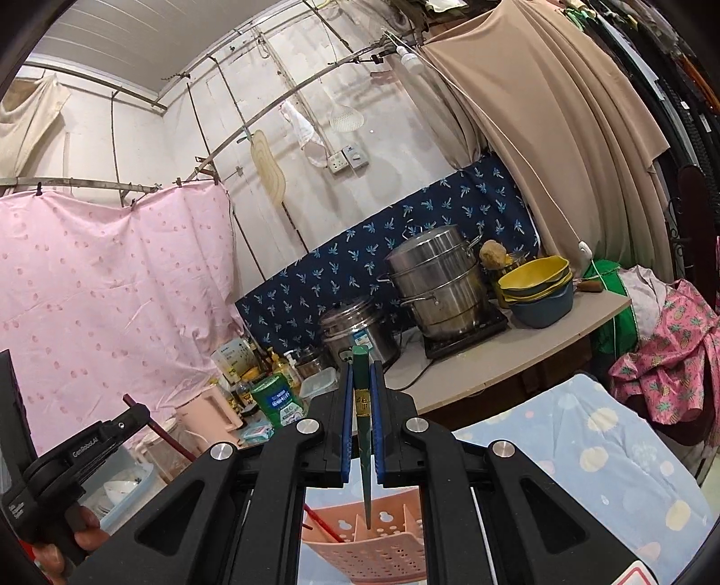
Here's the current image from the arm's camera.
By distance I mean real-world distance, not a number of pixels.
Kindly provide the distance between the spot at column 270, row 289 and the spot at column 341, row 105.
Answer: Roughly 90.9 cm
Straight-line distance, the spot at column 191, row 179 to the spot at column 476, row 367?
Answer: Roughly 151.0 cm
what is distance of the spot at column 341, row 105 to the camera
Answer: Roughly 97.1 cm
